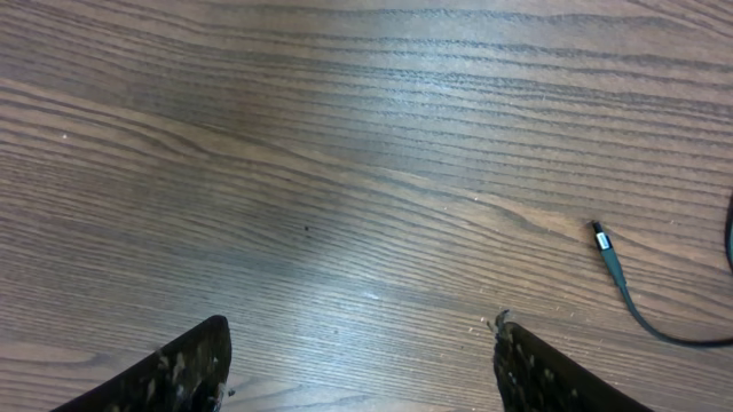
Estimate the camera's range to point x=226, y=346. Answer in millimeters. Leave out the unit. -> 97
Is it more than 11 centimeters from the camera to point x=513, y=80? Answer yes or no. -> Yes
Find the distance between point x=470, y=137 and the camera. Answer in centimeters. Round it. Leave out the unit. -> 21
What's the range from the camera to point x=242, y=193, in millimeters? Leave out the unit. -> 215
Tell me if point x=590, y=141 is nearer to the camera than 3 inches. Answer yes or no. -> No
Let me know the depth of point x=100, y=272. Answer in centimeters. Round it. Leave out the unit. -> 22
